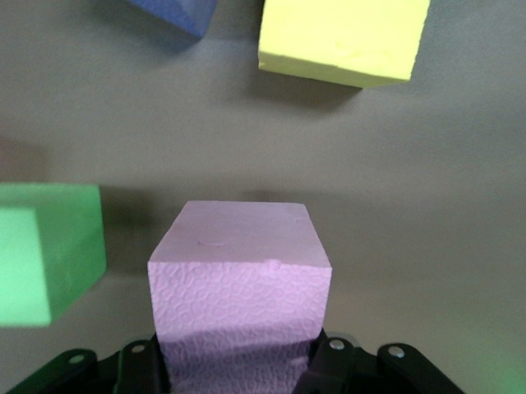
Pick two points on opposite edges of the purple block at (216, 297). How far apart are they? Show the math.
True size ≈ 5.8 cm
Edge pixels: (152, 297), (326, 297)
Apparent size = 326 − 152 = 174 px
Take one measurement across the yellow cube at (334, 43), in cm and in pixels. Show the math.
True size ≈ 6.4 cm
Edge pixels: (259, 43), (418, 43)
Apparent size = 418 − 259 = 159 px
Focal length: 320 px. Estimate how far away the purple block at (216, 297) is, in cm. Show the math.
Depth = focal length × true size / apparent size = 320 × 5.8 / 174 = 10.7 cm
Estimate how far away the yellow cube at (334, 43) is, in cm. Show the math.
Depth = focal length × true size / apparent size = 320 × 6.4 / 159 = 12.9 cm
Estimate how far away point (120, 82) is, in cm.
18.0
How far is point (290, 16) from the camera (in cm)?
12.2
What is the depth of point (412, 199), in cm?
20.5
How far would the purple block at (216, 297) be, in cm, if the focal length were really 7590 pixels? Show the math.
Depth = focal length × true size / apparent size = 7590 × 5.8 / 174 = 253.0 cm
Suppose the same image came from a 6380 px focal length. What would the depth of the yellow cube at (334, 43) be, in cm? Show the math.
Depth = focal length × true size / apparent size = 6380 × 6.4 / 159 = 256.8 cm
